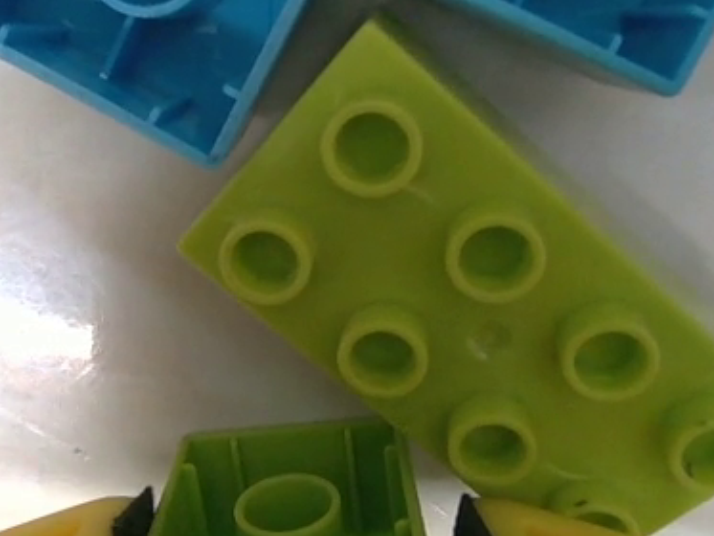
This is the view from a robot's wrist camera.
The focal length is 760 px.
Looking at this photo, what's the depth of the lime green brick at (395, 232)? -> It's roughly 7.9 centimetres from the lens.
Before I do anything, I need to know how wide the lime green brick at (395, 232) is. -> About 3.1 centimetres.
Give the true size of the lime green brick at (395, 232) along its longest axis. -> Estimated 6.2 centimetres.
